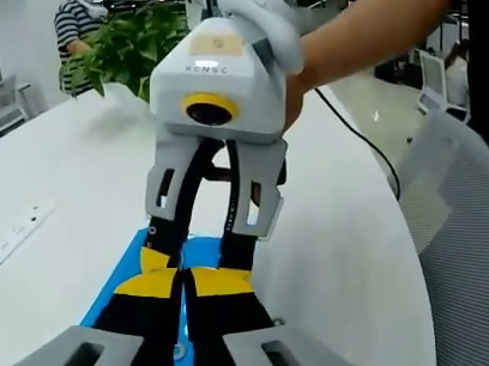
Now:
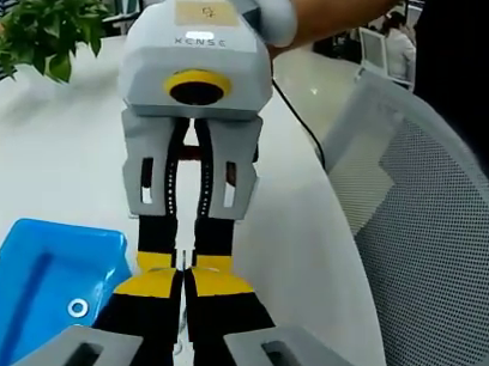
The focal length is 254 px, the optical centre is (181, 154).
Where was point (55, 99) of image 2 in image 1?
[144, 118]
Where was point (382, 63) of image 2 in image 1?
[442, 90]
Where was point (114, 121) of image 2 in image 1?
hidden
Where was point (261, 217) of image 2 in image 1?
[347, 235]
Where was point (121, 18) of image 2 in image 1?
hidden
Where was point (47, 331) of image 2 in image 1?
hidden
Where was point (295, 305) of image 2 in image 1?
[372, 307]
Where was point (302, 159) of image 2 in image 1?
[377, 186]
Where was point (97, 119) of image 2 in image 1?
hidden
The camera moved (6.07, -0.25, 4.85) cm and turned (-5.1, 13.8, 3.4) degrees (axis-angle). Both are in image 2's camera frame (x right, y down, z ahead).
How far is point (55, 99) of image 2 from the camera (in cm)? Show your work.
In image 1: (144, 118)
Lens distortion: too large to triangulate
Estimated depth ≈ 63.6 cm
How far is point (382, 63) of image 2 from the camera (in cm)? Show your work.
In image 1: (442, 90)
Lens distortion: too large to triangulate
Estimated depth ≈ 145.4 cm
